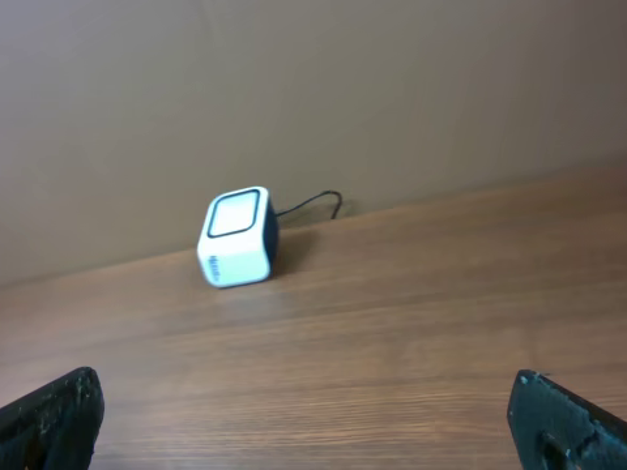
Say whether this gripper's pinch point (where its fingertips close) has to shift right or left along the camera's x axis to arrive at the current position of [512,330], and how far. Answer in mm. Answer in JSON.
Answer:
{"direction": "right", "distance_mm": 164}

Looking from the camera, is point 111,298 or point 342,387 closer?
point 342,387

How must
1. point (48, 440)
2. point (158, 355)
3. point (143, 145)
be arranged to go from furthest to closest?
point (143, 145), point (158, 355), point (48, 440)

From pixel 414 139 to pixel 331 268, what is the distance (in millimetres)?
221

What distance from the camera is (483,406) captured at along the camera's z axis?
294 mm

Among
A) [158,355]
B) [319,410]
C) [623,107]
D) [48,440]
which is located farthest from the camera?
[623,107]

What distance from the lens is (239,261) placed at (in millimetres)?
527

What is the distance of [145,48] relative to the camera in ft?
1.894

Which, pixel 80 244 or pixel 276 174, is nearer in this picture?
pixel 276 174

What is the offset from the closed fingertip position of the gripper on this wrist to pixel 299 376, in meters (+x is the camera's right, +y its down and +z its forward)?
(-0.010, 0.089, 0.275)

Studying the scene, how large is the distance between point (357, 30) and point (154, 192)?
395 millimetres

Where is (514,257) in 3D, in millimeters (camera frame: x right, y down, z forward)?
(204, 23, 433)

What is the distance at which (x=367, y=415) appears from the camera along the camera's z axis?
0.314 m

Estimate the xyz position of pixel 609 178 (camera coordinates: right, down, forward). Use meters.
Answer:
(0.361, -0.069, 0.519)

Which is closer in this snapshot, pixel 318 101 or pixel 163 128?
pixel 318 101

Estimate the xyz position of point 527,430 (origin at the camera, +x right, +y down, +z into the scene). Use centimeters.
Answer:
(4.4, 4.1, 8.8)

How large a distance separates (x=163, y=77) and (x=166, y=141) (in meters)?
0.093

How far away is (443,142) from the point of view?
0.585 meters

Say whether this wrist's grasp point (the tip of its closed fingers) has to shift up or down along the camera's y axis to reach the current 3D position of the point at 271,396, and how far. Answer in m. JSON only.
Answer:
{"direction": "down", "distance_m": 0.102}

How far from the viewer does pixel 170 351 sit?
46.1 centimetres

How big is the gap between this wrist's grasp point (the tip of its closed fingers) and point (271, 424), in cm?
26.5

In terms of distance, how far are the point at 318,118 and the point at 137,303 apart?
14.26 inches

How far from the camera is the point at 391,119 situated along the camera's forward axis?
580mm

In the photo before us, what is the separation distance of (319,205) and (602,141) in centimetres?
39.1

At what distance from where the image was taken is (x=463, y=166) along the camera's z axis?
0.597m

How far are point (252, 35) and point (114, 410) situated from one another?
469 millimetres

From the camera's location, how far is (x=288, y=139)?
0.613 metres
